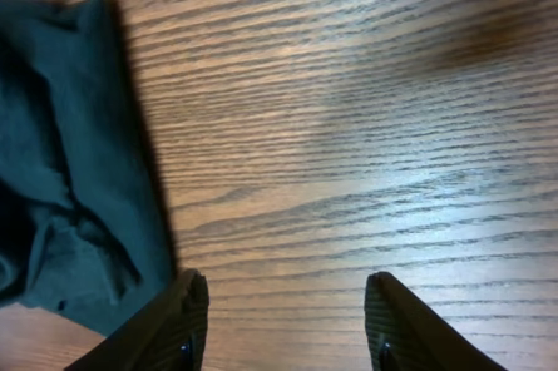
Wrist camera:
In the approach direction, what's the distance between the fingertips and the garment at pixel (25, 222)?
About 9.4 cm

L/R offset to the garment at pixel (25, 222) from the tips?
Left 13.0 cm

